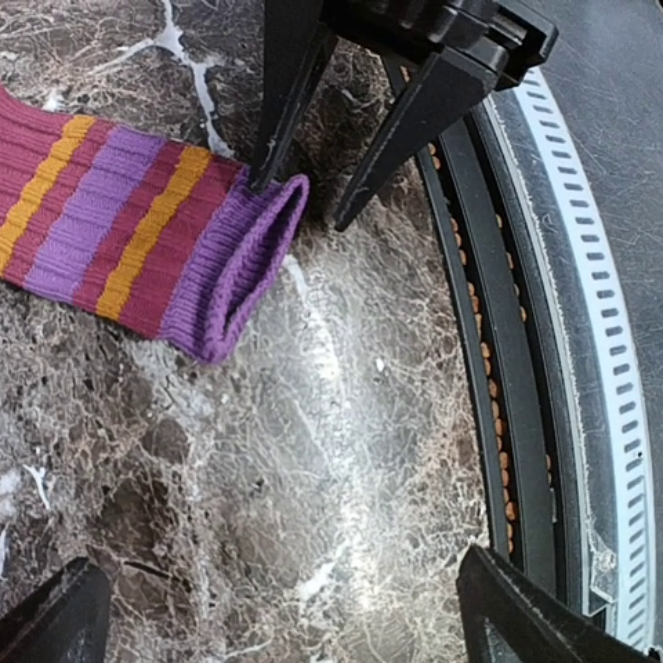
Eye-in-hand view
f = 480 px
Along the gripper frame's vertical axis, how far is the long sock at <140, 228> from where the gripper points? 0.05 m up
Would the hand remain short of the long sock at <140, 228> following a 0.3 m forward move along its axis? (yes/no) no
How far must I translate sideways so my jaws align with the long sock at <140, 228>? 0.05 m left
